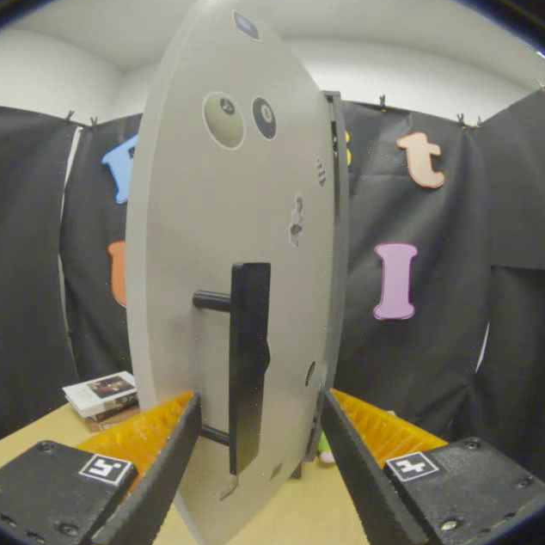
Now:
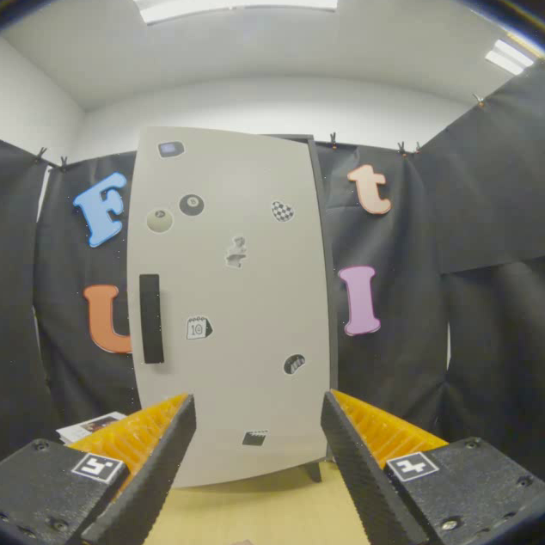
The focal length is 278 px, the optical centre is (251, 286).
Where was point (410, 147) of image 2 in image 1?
[470, 120]
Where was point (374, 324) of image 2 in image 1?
[407, 310]
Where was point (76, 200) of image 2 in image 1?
[105, 158]
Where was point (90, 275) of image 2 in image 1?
[115, 231]
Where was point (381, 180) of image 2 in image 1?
[435, 151]
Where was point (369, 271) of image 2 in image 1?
[410, 250]
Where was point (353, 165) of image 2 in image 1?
[404, 131]
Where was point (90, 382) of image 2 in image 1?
[109, 338]
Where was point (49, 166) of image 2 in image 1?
[79, 127]
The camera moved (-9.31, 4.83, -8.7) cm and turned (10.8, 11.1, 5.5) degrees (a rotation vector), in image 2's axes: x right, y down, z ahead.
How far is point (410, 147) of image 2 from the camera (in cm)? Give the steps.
In image 1: (470, 120)
Lens distortion: too large to triangulate
Depth ≈ 119.4 cm
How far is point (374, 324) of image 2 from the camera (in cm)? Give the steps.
In image 1: (407, 310)
Lens distortion: too large to triangulate
Depth ≈ 100.6 cm
